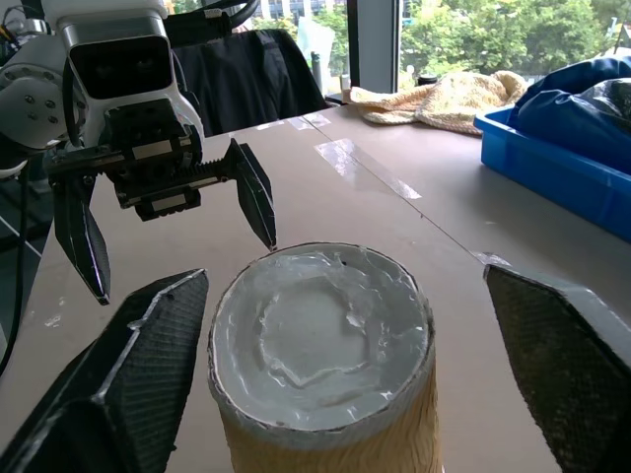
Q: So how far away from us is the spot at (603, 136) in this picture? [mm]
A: 340
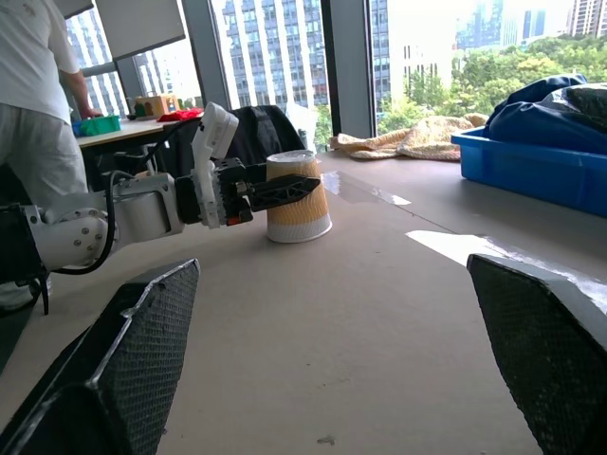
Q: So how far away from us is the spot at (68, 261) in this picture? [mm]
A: 315
